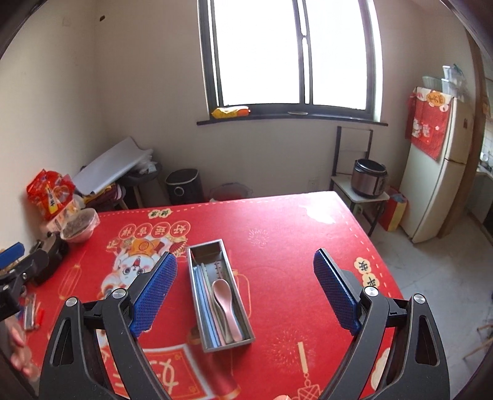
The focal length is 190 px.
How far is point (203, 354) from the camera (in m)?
0.28
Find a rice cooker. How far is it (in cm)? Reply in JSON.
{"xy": [370, 178], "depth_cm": 105.6}
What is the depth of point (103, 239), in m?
0.57
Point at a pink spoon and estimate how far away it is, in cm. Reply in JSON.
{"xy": [223, 297], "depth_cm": 37.0}
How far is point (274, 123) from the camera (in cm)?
121.7
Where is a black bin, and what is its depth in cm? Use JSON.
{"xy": [183, 186], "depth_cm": 119.0}
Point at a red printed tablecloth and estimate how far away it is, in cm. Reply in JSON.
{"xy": [277, 222], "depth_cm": 59.3}
